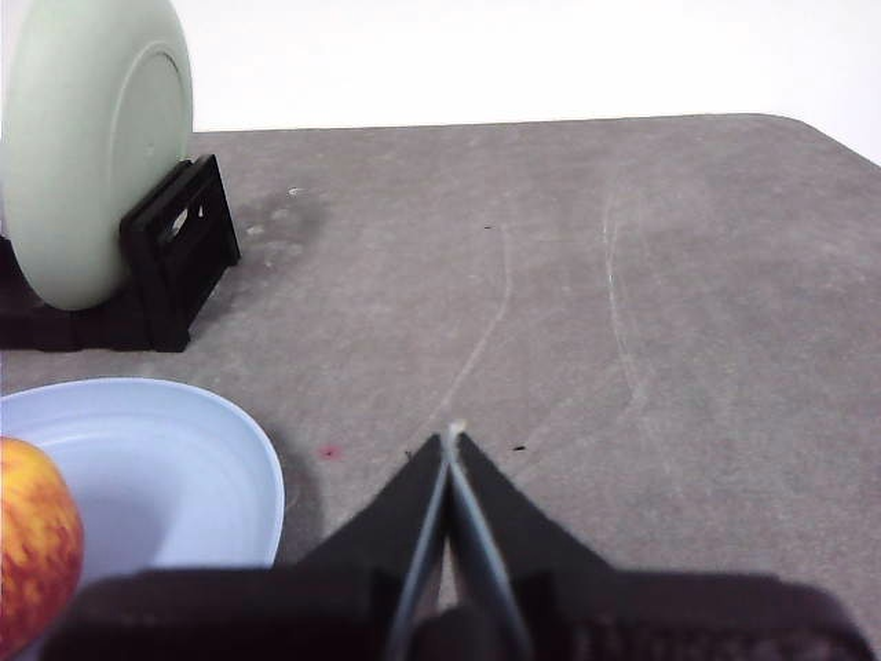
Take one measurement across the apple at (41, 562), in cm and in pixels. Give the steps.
Actual size ≈ 5.8 cm
Edge pixels: (41, 450), (41, 631)
Size in pixels = 631 - 450 = 181 px
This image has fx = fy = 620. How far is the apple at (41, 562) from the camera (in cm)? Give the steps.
Distance = focal length × actual size / size in pixels = 620 × 5.8 / 181 = 19.9 cm
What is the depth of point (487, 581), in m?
0.09
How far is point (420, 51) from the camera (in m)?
0.68
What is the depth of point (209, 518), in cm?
26.0
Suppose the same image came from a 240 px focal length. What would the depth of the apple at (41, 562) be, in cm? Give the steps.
Distance = focal length × actual size / size in pixels = 240 × 5.8 / 181 = 7.7 cm
